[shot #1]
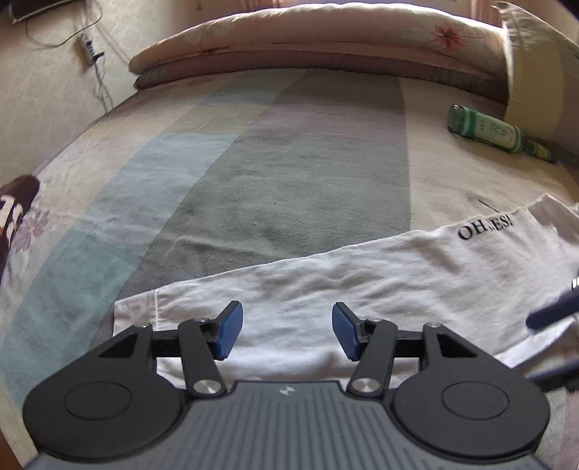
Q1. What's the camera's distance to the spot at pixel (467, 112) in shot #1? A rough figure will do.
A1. Around 31 cm

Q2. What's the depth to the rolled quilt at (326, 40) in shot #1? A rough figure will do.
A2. Around 53 cm

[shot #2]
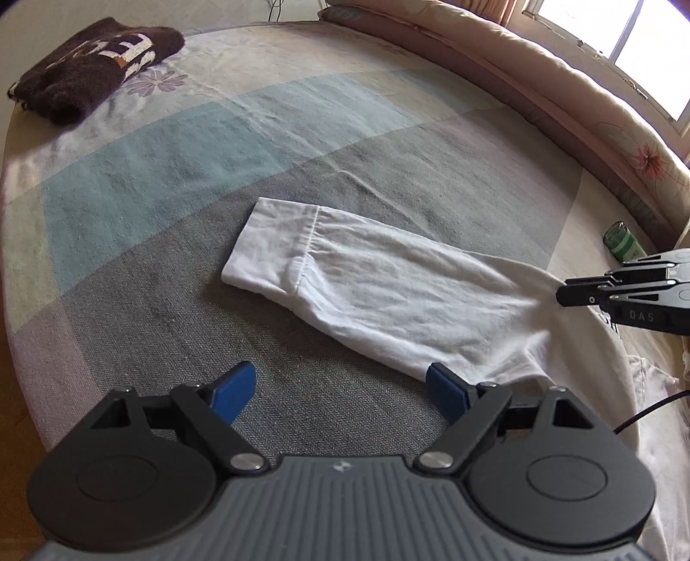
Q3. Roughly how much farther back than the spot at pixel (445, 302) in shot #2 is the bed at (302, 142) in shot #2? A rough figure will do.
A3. Around 8 cm

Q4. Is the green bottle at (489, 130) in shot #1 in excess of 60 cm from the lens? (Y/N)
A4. N

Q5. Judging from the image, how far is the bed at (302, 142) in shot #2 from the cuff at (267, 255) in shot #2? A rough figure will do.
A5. Around 16 cm

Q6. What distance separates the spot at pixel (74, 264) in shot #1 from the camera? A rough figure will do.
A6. Around 24 cm

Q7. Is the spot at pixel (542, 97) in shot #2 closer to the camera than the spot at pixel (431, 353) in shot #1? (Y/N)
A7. N

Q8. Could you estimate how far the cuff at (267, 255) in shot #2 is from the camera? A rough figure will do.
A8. Around 21 cm

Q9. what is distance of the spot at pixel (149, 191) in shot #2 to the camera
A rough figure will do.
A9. Around 23 cm

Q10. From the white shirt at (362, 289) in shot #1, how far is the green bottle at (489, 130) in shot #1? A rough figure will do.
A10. Around 35 cm

